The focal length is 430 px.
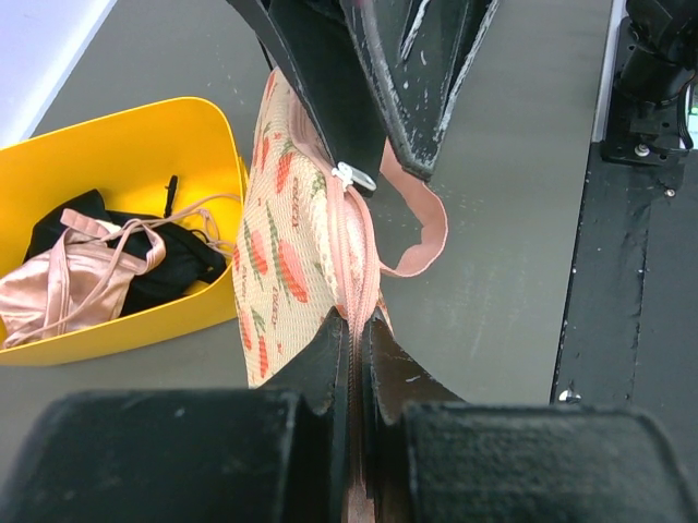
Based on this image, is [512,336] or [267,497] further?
[512,336]

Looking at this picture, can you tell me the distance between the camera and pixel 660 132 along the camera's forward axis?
17.15 inches

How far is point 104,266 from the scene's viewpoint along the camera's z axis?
1.294 feet

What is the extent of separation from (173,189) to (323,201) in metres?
0.39

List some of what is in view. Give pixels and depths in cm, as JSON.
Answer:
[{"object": "black garment", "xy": [180, 266], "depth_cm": 44.1}, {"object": "pink strappy garment", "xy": [76, 283], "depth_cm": 39.3}]

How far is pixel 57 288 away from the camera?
0.38 m

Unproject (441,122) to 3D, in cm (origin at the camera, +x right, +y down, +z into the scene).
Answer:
(2.8, -4.6, 14.0)

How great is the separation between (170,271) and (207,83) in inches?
11.16

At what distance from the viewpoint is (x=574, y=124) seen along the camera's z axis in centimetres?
46.7

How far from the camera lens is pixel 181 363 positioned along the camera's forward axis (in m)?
0.44

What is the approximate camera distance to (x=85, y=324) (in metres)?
0.39

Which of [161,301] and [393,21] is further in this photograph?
[161,301]

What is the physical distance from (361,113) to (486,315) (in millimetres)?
294

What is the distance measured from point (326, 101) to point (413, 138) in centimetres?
4.4

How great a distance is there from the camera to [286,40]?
15.1cm

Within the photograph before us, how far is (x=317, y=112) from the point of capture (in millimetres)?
156

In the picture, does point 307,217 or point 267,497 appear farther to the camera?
point 307,217

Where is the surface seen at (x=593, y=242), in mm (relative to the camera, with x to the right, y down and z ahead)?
(236, -19, 417)
